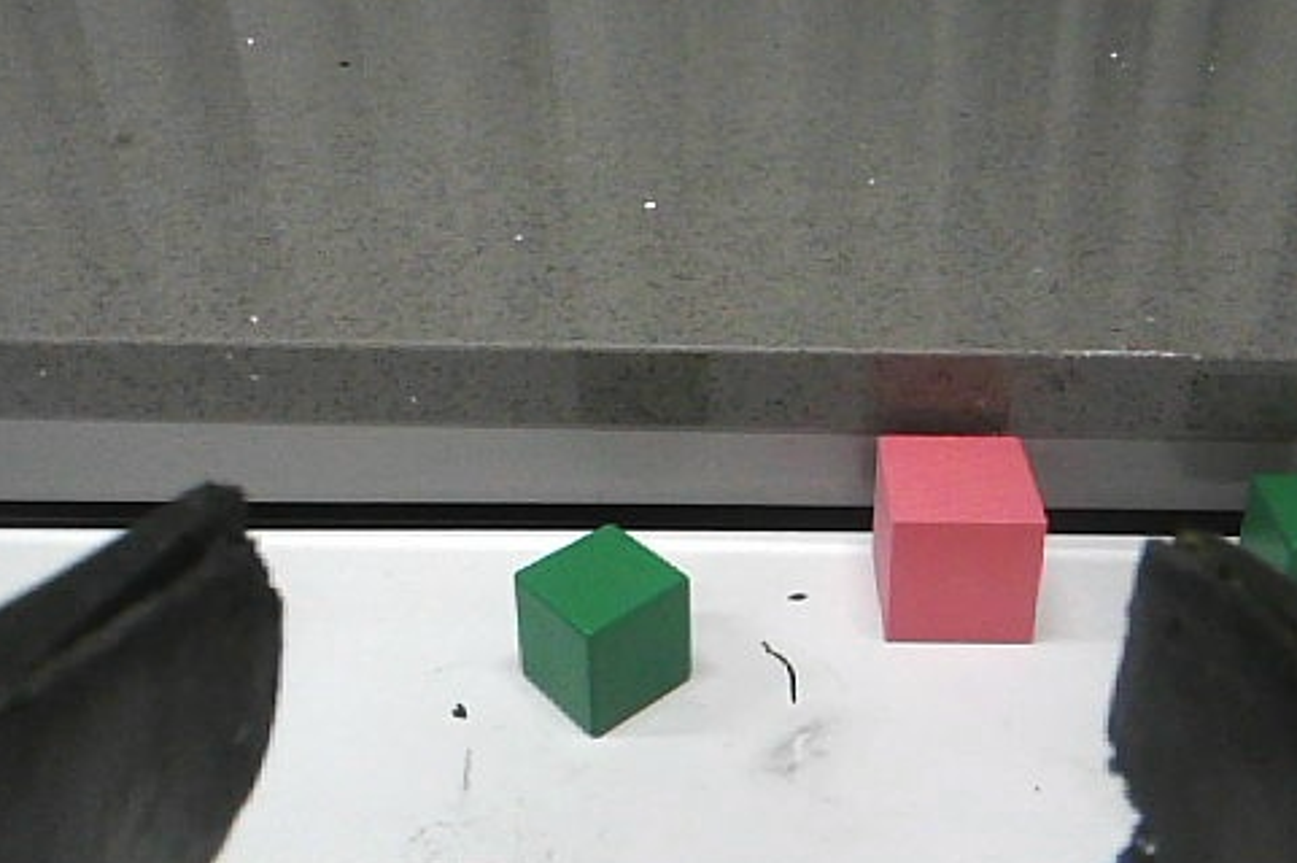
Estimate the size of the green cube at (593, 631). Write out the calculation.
Actual span ≈ 7.4 cm
Opposite edges: (526, 674), (683, 574)
Span in pixels = √((683 − 526)² + (674 − 574)²) = 186 px
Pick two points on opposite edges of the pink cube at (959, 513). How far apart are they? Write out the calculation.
Actual span ≈ 8.1 cm
Opposite edges: (959, 438), (959, 640)
Span in pixels = 640 − 438 = 202 px
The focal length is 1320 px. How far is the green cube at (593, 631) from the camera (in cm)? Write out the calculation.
Distance from the camera = focal length × actual span ÷ span in pixels = 1320 × 7.4 ÷ 186 = 52.5 cm
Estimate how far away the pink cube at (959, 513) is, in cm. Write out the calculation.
Distance from the camera = focal length × actual span ÷ span in pixels = 1320 × 8.1 ÷ 202 = 52.9 cm
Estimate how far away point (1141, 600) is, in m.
0.101
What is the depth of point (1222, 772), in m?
0.091
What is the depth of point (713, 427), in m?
0.576
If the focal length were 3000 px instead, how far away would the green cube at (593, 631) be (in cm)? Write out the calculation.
Distance from the camera = focal length × actual span ÷ span in pixels = 3000 × 7.4 ÷ 186 = 119.4 cm
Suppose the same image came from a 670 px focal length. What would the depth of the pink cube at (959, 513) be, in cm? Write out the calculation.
Distance from the camera = focal length × actual span ÷ span in pixels = 670 × 8.1 ÷ 202 = 26.9 cm
